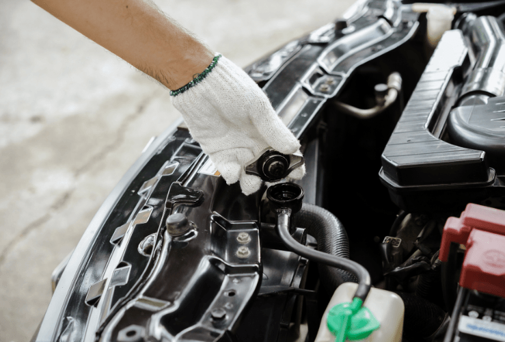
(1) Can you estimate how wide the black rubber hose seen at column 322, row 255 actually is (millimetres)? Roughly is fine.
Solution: 11 millimetres
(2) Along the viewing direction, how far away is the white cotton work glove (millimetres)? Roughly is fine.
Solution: 702 millimetres
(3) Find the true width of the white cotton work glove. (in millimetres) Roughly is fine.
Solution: 90 millimetres
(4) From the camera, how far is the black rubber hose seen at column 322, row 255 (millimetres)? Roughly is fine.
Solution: 603 millimetres
